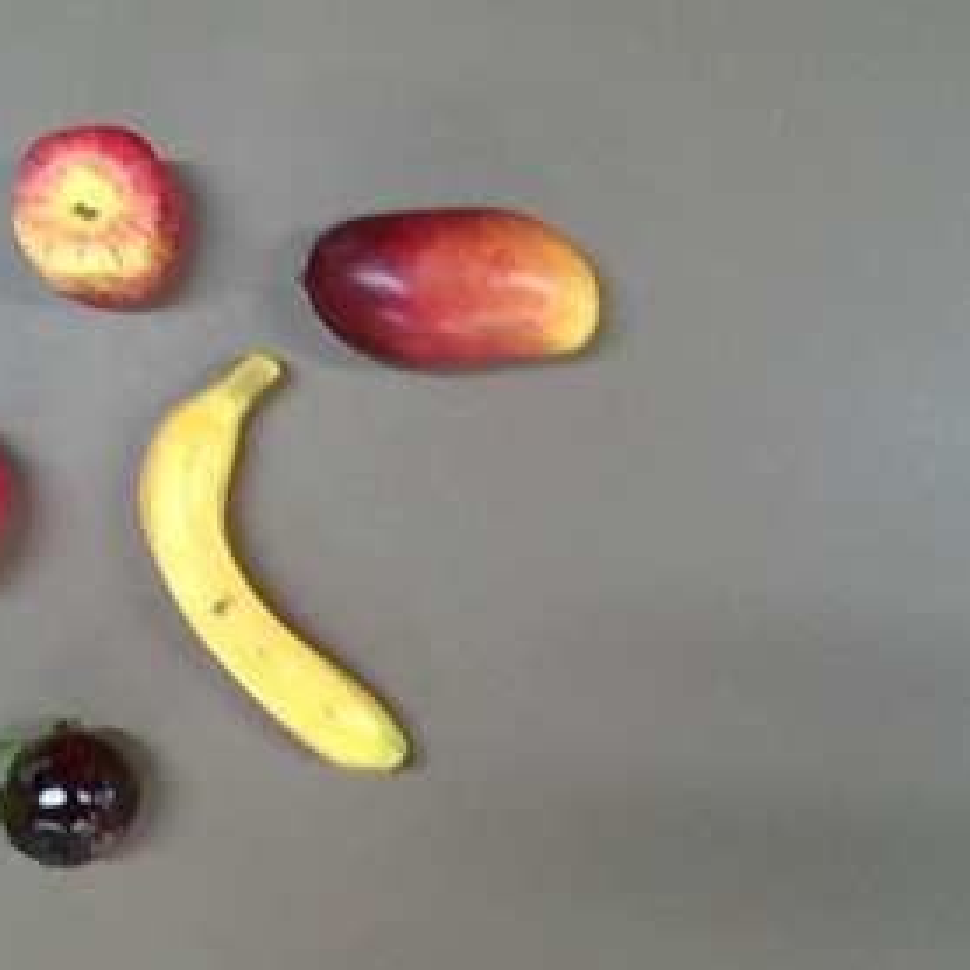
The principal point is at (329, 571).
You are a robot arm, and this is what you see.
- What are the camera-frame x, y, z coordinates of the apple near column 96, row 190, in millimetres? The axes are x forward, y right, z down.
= (544, -94, -153)
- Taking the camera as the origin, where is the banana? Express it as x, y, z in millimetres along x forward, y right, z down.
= (587, -13, 50)
